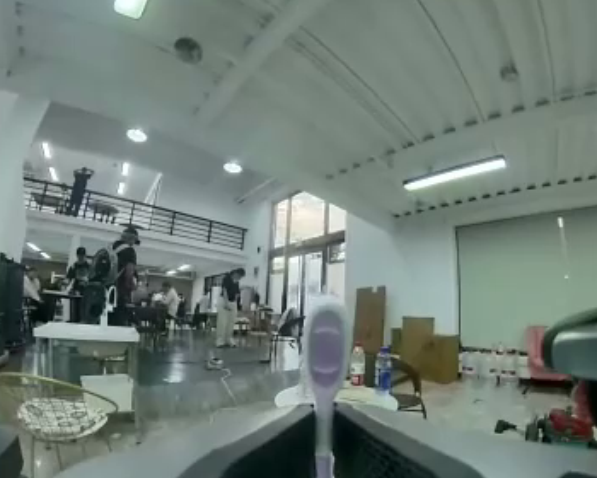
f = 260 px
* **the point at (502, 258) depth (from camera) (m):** 3.35
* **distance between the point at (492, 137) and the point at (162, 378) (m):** 3.92
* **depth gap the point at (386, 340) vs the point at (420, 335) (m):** 0.56
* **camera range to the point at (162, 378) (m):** 2.06
